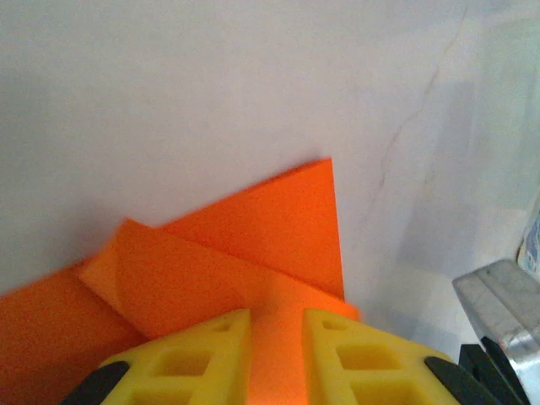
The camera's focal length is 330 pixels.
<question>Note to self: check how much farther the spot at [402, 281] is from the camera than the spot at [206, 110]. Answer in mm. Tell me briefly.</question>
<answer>91 mm.</answer>
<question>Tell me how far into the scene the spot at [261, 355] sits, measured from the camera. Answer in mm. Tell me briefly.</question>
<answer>Looks like 99 mm.</answer>
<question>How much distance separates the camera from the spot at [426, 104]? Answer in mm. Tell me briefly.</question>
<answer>The depth is 156 mm.</answer>
